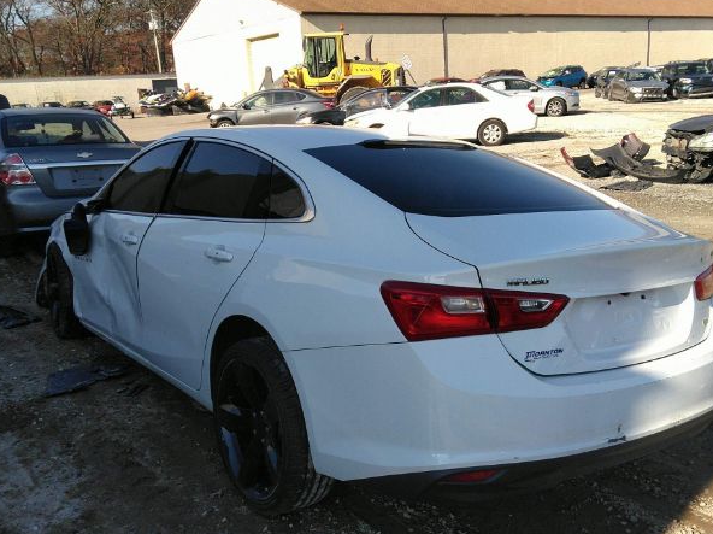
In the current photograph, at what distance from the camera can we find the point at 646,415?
2566mm

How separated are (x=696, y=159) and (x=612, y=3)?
53969 millimetres

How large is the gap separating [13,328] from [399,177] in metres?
4.14

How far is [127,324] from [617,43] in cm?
6057

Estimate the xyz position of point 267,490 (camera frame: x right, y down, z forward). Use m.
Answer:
(-0.37, 0.94, 3.02)

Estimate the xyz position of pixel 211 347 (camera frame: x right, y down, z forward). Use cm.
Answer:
(-65, 36, 326)

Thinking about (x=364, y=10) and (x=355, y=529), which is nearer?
(x=355, y=529)

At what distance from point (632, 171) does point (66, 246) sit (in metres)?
10.2

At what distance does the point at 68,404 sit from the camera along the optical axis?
4348 millimetres

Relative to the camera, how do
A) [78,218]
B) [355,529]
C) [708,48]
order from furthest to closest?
1. [708,48]
2. [78,218]
3. [355,529]

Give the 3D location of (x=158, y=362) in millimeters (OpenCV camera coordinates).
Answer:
(-1052, 507, 3849)

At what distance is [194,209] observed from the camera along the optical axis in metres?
3.61

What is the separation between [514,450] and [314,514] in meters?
1.13

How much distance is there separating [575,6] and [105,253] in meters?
58.8

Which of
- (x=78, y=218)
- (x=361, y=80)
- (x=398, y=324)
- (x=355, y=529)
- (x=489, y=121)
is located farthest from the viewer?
(x=361, y=80)

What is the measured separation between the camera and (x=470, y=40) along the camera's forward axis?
49.9 meters

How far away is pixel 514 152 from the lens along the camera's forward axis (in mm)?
17530

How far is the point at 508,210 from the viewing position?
9.57ft

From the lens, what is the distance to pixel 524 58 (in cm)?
5309

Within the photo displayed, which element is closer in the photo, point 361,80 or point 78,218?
point 78,218

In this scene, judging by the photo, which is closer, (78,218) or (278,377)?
(278,377)

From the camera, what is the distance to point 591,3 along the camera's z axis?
58412mm

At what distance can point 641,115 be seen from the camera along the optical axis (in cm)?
2608
